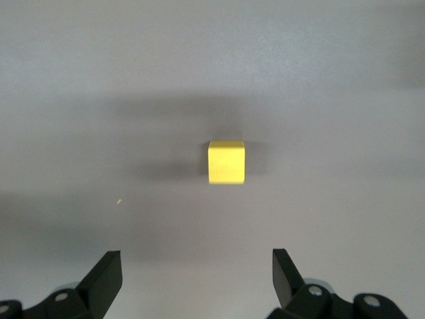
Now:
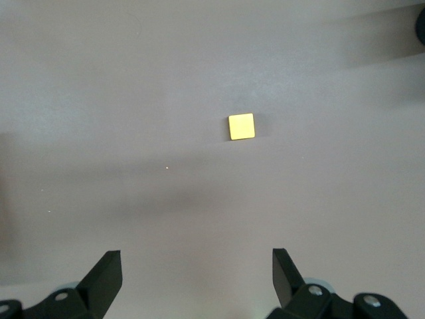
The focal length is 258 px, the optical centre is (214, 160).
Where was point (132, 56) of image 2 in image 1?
[69, 34]
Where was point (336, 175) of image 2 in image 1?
[353, 235]
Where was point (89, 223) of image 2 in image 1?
[18, 256]
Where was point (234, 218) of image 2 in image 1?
[207, 272]
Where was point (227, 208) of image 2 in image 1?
[199, 259]
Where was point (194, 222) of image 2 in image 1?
[154, 270]
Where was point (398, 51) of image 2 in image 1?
out of view
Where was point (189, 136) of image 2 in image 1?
[152, 162]
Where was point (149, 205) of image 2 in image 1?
[96, 243]
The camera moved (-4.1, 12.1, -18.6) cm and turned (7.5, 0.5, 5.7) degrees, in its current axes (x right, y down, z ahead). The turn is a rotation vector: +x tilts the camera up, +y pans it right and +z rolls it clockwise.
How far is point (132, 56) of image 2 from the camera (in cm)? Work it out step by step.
In image 1: (69, 34)
Lens distortion: small
Corrected for the turn = (69, 34) rotated by (-7.5, -0.5, -5.7) degrees = (64, 87)
Shift in x = 64 - 132 = -68 px
Pixels from centre = 64 - 214 = -150 px
Depth = (focal length * move right - pixels from centre * move ahead) / shift = (258 * (-4.1) - (-150) * (-18.6)) / (-68) = (-1057.8 - 2790) / (-68) = -3847.8 / (-68) = 56.6 cm
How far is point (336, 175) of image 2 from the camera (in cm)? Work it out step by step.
In image 1: (353, 235)
Lens distortion: small
Corrected for the turn = (353, 235) rotated by (-7.5, -0.5, -5.7) degrees = (365, 258)
Shift in y = 258 - 175 = 83 px
Pixels from centre = 258 - 160 = 98 px
Depth = (focal length * move down - pixels from centre * move ahead) / shift = (258 * 12.1 - 98 * (-18.6)) / 83 = (3121.8 - (-1822.8)) / 83 = 4944.6 / 83 = 59.6 cm
